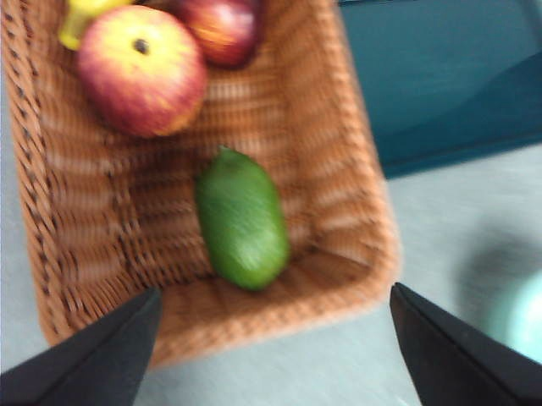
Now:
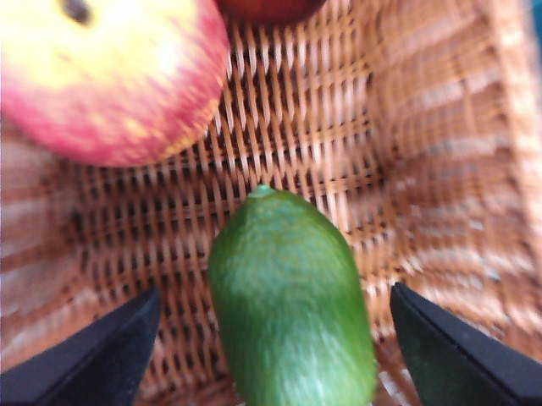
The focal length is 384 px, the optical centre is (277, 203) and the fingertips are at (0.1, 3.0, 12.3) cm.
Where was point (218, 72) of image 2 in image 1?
[204, 84]
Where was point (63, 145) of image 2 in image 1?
[127, 112]
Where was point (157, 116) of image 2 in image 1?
[175, 99]
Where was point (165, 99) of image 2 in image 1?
[179, 91]
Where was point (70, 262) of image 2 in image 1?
[106, 200]
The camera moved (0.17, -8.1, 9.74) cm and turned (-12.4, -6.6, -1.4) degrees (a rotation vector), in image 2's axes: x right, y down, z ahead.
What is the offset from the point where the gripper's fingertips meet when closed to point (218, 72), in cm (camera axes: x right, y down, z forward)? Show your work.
Same point in image 1: (204, 84)
Lens distortion: small
Without the rotation = (204, 84) rotated by (12.4, 6.6, 1.4) degrees = (249, -14)
Disparity in y = -14 - 72 = -86 px
Pixels from centre = -14 - 203 = -217 px
Depth = (focal length * move down - pixels from centre * move ahead) / disparity = (384 * (-8.1) - (-217) * 9.74) / (-86) = (-3110.4 - (-2113.58)) / (-86) = -996.82 / (-86) = 11.6 cm
Right of the camera = (x - centre x) * depth / focal length = (218 - 277) * 11.6 / 384 = -1.8 cm
Down from the camera = (y - centre y) * depth / focal length = (72 - 203) * 11.6 / 384 = -4.0 cm
Offset = (right, down, depth) - fingertips = (-1.8, -4.0, 11.6) - (0.1, 3.0, 12.3) = (-1.9, -7.0, -0.7) cm
If I closed now, would that point be between the fingertips? no
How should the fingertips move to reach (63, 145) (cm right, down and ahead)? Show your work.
Same point in image 1: (127, 112)
Lens distortion: small
Without the rotation = (127, 112) rotated by (12.4, 6.6, 1.4) degrees = (170, 20)
Disparity in y = 20 - 145 = -125 px
Pixels from centre = 20 - 203 = -183 px
Depth = (focal length * move down - pixels from centre * move ahead) / disparity = (384 * (-8.1) - (-183) * 9.74) / (-125) = (-3110.4 - (-1782.42)) / (-125) = -1327.98 / (-125) = 10.6 cm
Right of the camera = (x - centre x) * depth / focal length = (63 - 277) * 10.6 / 384 = -5.9 cm
Down from the camera = (y - centre y) * depth / focal length = (145 - 203) * 10.6 / 384 = -1.6 cm
Offset = (right, down, depth) - fingertips = (-5.9, -1.6, 10.6) - (0.1, 3.0, 12.3) = (-6.0, -4.6, -1.7) cm
If I closed now, would that point be between the fingertips? no
